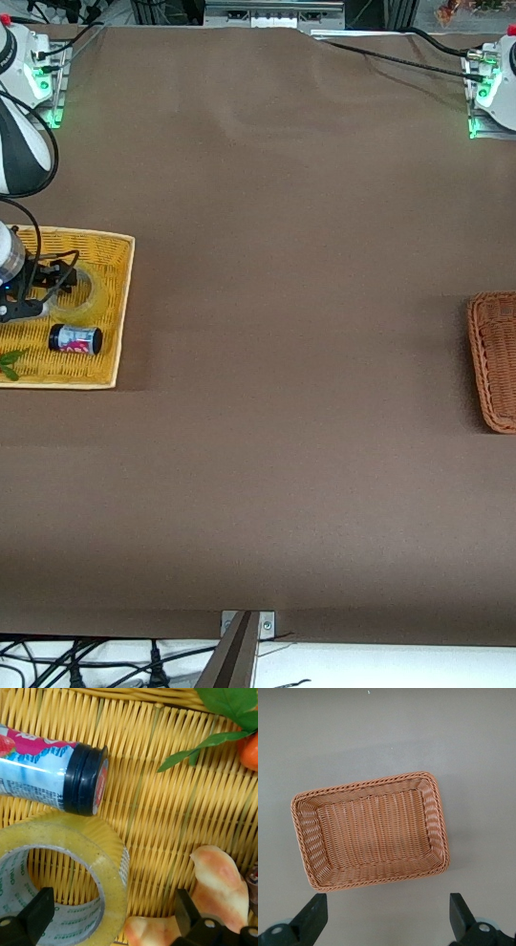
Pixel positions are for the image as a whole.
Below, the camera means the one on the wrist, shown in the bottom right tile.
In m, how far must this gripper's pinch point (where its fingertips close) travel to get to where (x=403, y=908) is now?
0.445

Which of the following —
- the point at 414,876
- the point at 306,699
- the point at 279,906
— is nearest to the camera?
the point at 414,876

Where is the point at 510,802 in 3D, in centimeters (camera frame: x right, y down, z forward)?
(31.6, -3.8, 51.0)

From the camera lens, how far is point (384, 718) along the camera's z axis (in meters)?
0.518

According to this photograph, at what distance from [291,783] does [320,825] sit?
5.23 inches

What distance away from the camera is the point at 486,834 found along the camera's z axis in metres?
0.524

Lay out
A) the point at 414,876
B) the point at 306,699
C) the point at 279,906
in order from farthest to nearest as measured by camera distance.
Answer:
the point at 279,906
the point at 306,699
the point at 414,876

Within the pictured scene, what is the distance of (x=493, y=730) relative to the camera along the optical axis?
496 mm

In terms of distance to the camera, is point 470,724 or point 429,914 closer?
point 470,724

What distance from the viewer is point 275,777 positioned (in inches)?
21.96

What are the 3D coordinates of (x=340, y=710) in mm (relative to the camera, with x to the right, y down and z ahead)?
(-114, -264, 525)

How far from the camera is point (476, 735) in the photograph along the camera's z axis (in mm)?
501

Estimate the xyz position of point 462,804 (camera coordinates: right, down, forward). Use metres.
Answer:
(0.195, -0.031, 0.522)

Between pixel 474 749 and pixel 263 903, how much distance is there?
701 millimetres

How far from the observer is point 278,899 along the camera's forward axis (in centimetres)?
59.4

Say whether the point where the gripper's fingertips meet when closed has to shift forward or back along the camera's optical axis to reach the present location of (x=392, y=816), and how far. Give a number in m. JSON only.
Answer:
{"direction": "forward", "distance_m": 0.376}

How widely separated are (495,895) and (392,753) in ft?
1.534

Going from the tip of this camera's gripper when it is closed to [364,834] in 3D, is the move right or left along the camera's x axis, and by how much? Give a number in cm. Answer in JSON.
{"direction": "left", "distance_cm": 5.9}

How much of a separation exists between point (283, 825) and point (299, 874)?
0.139 metres

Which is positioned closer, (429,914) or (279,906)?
(429,914)

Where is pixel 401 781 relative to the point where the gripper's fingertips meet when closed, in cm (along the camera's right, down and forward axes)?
(3.3, -14.6, 31.9)

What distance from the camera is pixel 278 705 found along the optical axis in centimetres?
53.7

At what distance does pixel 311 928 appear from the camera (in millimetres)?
126

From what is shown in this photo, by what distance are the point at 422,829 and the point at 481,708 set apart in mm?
333

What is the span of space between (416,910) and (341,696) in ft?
1.925

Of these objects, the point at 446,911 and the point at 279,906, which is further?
the point at 279,906

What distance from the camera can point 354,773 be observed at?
0.538m
